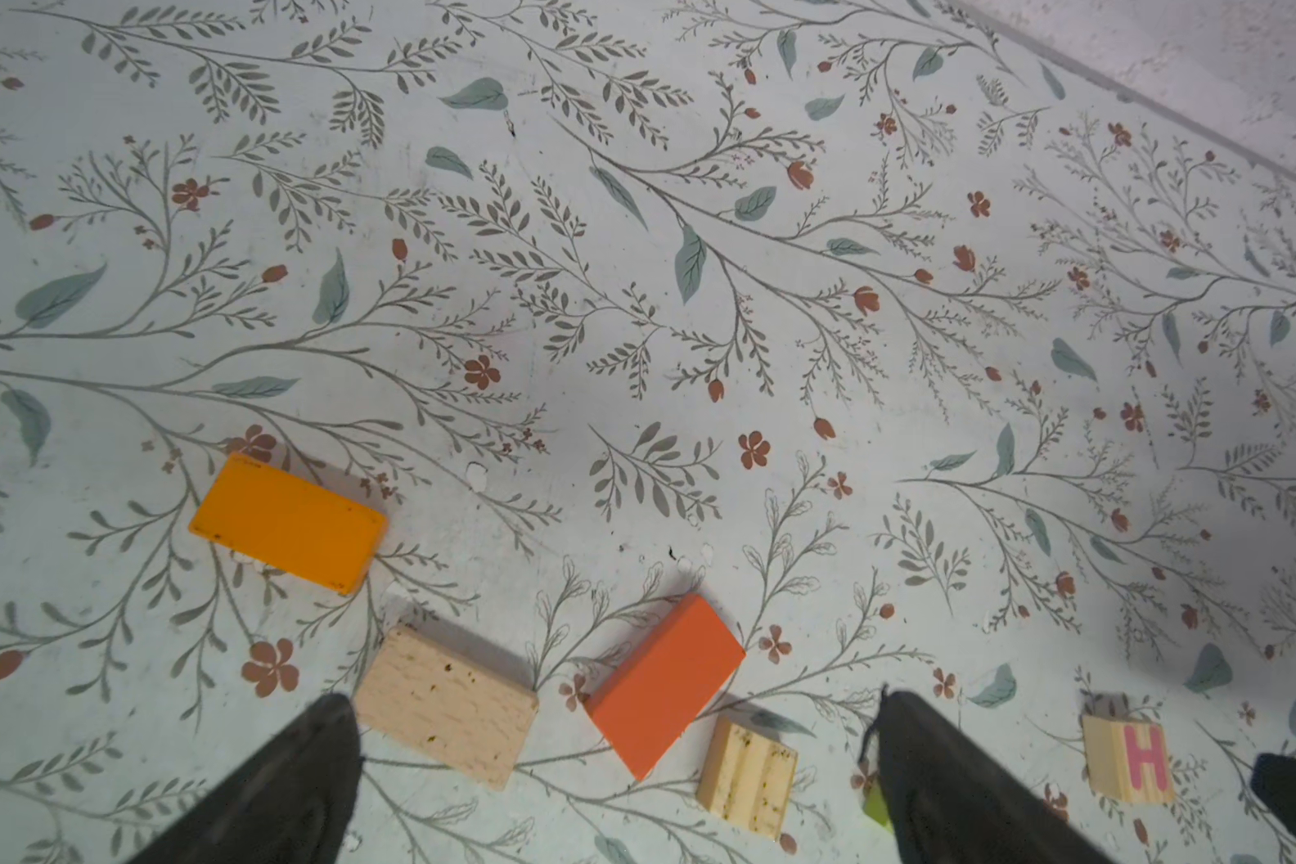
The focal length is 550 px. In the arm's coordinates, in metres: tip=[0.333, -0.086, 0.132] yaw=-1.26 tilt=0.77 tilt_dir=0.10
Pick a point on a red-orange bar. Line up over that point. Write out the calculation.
Red-orange bar: at (665, 683)
Spot straight below the gripper: (552, 645)
Offset right in the image: about 0.041 m
Offset up in the image: about -0.012 m
Image right, in the arm's axes = (cos(yaw), sin(yaw)) = (cos(-1.26), sin(-1.26)) = (0.306, -0.952)
Image up, in the arm's axes = (-sin(yaw), cos(yaw)) = (0.952, 0.306)
Move = offset right * image right + offset up * image up = 0.041 * (0.306, -0.952) + (-0.012) * (0.952, 0.306) = (0.001, -0.043) m
Goal = tip + move = (0.333, -0.086) + (0.001, -0.043) = (0.334, -0.129) m
Distance to move = sqrt(0.001^2 + (-0.043)^2) = 0.043 m
Lined up before moving (within 0.02 m)? 0.043 >= 0.02, so no
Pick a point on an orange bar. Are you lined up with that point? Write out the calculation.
Orange bar: at (290, 522)
Spot straight below the gripper: (552, 645)
Offset right in the image: about -0.095 m
Offset up in the image: about 0.042 m
Image right, in the arm's axes = (cos(yaw), sin(yaw)) = (cos(-1.26), sin(-1.26)) = (0.306, -0.952)
Image up, in the arm's axes = (-sin(yaw), cos(yaw)) = (0.952, 0.306)
Move = offset right * image right + offset up * image up = -0.095 * (0.306, -0.952) + 0.042 * (0.952, 0.306) = (0.011, 0.103) m
Goal = tip + move = (0.333, -0.086) + (0.011, 0.103) = (0.344, 0.017) m
Distance to move = sqrt(0.011^2 + 0.103^2) = 0.104 m
Lined up (within 0.02 m)? 0.104 >= 0.02, so no
